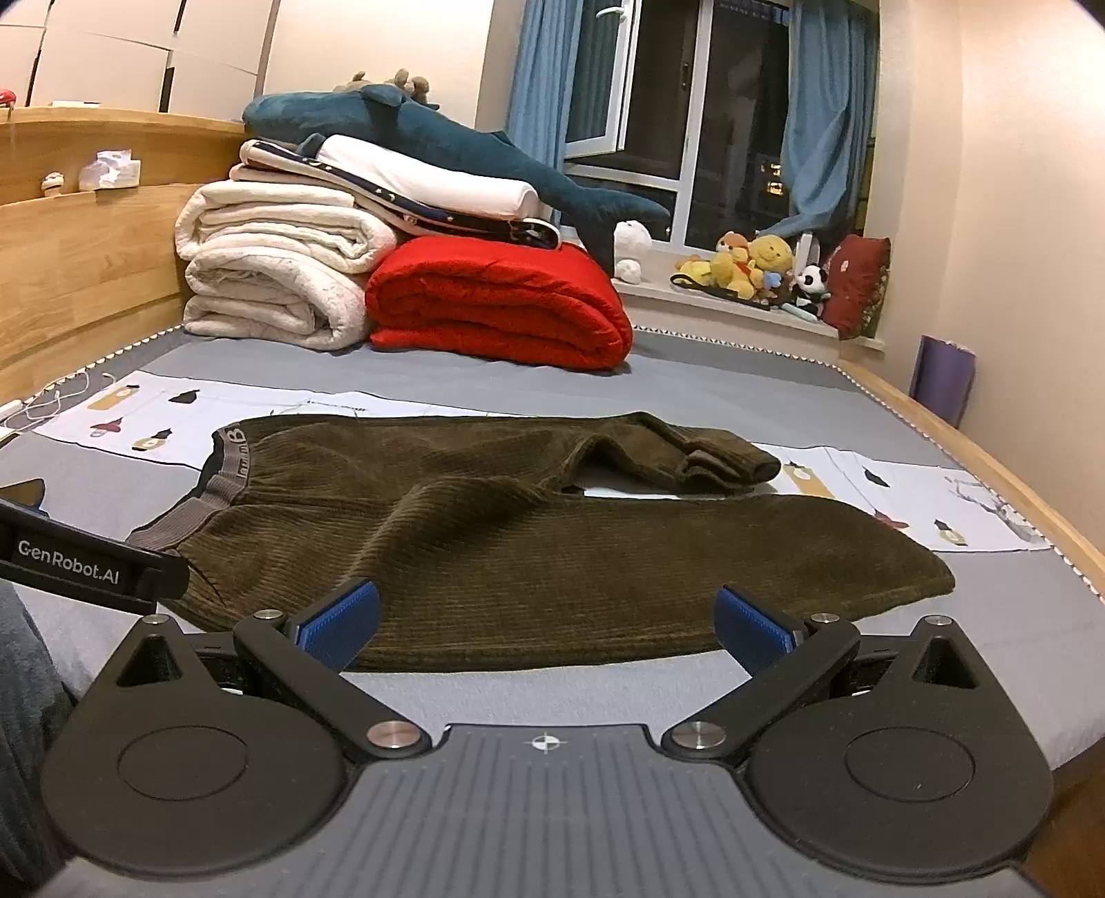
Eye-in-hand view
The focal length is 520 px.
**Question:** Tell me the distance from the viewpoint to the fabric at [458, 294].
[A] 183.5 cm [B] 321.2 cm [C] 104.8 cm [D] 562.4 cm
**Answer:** C

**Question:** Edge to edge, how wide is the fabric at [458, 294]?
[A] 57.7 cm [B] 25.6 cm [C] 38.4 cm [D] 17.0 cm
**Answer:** B

